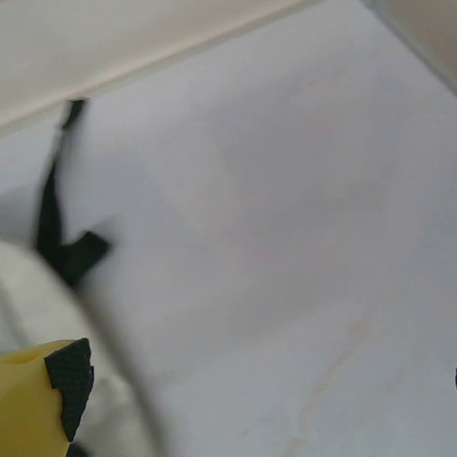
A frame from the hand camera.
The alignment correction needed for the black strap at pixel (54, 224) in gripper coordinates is 8.5 inches to the left and 3.5 inches down.
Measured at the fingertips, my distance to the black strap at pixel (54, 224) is 13.8 inches.
